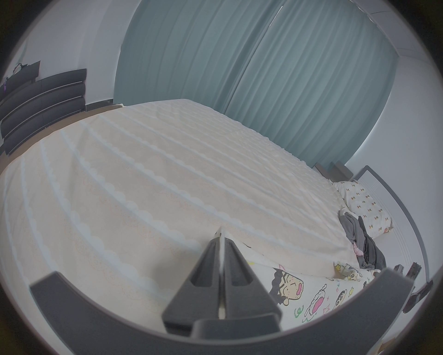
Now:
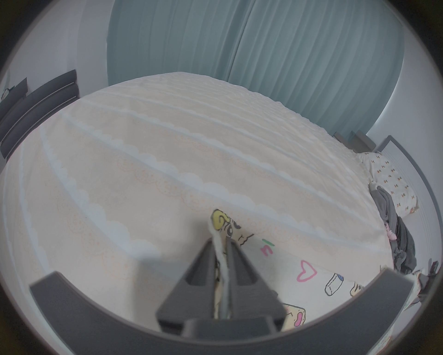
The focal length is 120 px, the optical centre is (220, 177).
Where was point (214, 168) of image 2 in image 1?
[222, 203]
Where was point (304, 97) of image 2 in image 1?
[290, 132]
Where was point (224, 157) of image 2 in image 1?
[227, 195]
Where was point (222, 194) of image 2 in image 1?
[227, 218]
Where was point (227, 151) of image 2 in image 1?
[228, 191]
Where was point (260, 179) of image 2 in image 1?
[246, 209]
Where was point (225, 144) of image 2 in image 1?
[227, 186]
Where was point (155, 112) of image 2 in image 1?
[179, 154]
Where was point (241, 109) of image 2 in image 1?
[237, 152]
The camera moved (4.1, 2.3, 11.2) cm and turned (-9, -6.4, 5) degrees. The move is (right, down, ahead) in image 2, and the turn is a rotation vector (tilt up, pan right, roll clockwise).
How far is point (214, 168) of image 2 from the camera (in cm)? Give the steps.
Match in image 1: (222, 203)
Lens distortion: small
Without the rotation = (222, 203) rotated by (9, 6.4, -5) degrees = (237, 183)
Parallax in x = 237 − 214 = 23 px
Pixels from centre = 237 − 220 = 17 px
Depth = (focal length × move right − pixels from centre × move ahead) / parallax = (120 × 4.1 − 17 × 11.2) / 23 = (492 − 190.4) / 23 = 301.6 / 23 = 13.1 cm
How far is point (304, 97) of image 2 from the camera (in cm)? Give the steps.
Match in image 1: (290, 132)
Lens distortion: too large to triangulate
Estimated depth ≈ 83.2 cm
